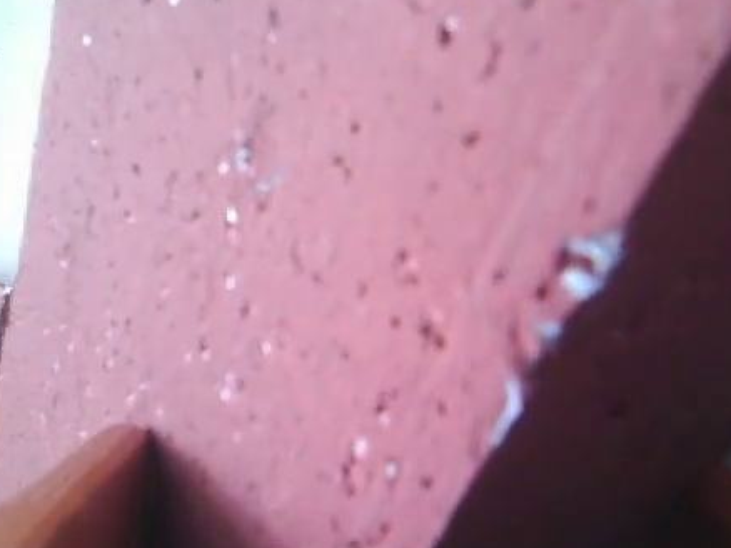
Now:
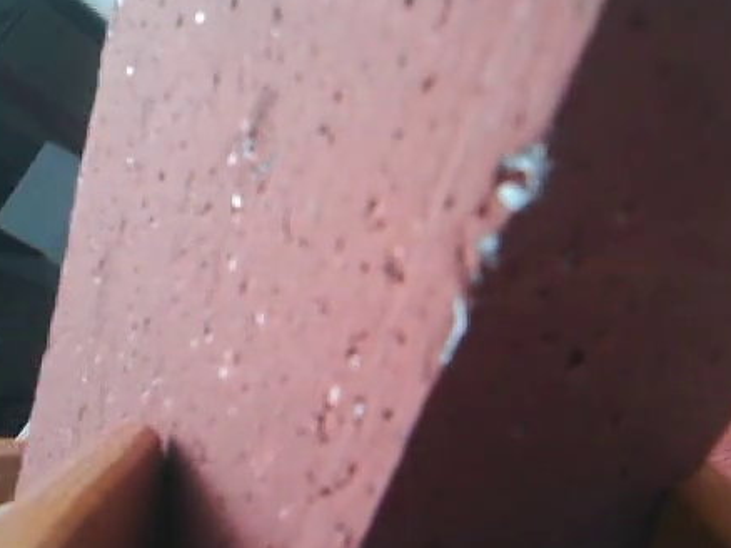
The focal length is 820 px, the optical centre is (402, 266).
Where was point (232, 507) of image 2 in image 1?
moved
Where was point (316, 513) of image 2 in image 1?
moved
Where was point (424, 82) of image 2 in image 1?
moved
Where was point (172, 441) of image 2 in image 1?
moved
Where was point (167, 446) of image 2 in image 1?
moved
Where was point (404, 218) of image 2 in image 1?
moved
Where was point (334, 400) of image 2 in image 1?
moved
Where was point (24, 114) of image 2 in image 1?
out of view
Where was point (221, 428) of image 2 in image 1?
moved
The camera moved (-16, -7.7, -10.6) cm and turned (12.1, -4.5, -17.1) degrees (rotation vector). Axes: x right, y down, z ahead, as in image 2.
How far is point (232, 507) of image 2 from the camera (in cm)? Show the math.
In image 1: it moved, so can't triangulate
Estimated depth: about 9.7 cm
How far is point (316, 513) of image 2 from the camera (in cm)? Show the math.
In image 1: it moved, so can't triangulate
Estimated depth: about 8.3 cm
